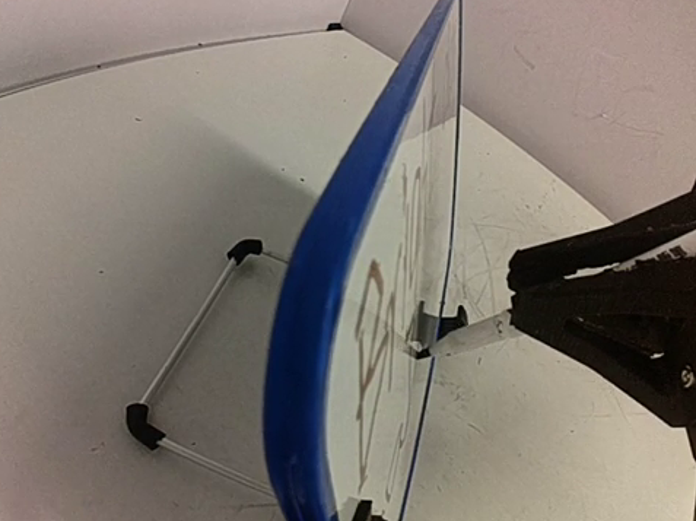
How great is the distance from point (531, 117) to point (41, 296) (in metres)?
0.681

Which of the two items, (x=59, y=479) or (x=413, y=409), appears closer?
(x=59, y=479)

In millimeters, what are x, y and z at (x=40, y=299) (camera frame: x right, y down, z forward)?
(-179, 21, 250)

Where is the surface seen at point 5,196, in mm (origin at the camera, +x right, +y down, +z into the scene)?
(-237, -47, 286)

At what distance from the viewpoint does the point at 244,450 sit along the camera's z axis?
24.3 centimetres

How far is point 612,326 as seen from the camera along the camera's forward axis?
0.138 m

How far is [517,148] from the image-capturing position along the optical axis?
0.689 metres

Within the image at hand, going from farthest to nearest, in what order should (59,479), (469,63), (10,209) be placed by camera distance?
(469,63)
(10,209)
(59,479)

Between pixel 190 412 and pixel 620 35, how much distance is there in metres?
0.695

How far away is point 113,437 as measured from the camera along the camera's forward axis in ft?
0.716

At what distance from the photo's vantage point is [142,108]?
0.413m

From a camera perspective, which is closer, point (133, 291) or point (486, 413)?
point (133, 291)

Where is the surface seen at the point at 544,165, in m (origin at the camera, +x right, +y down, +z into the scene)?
(0.302, -0.147, 0.715)

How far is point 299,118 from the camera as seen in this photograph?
49.8cm

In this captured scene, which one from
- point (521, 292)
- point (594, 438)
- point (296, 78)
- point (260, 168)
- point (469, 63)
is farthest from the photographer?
point (469, 63)

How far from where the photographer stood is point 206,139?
0.414 meters

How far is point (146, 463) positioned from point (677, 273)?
236 mm

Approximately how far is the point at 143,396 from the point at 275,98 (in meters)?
0.367

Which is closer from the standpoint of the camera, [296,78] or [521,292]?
[521,292]

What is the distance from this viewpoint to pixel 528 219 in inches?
21.44

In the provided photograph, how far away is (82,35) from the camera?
0.424 meters

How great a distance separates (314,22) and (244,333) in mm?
630

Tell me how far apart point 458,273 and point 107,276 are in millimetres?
281
